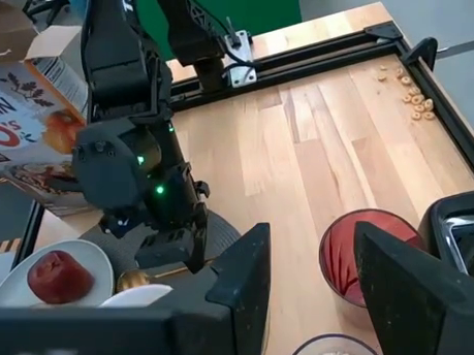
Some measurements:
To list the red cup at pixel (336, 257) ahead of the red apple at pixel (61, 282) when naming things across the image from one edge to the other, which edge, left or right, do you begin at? Right.
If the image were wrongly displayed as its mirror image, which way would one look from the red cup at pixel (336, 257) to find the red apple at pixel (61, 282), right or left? Right.
